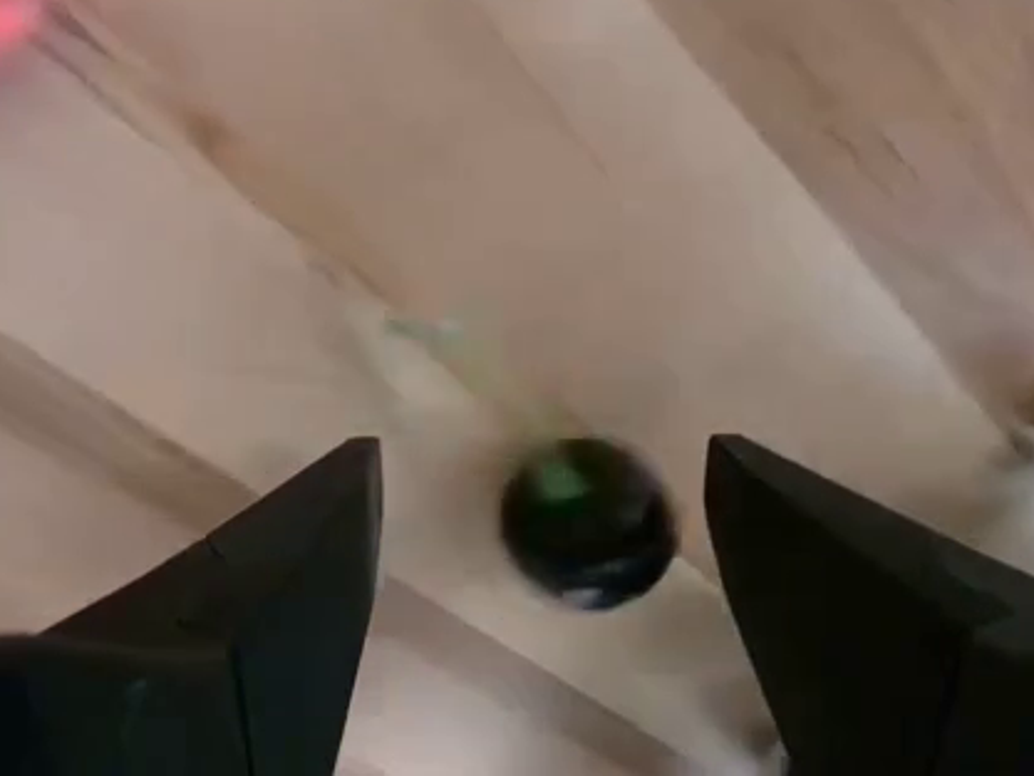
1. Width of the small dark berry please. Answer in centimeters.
2.7
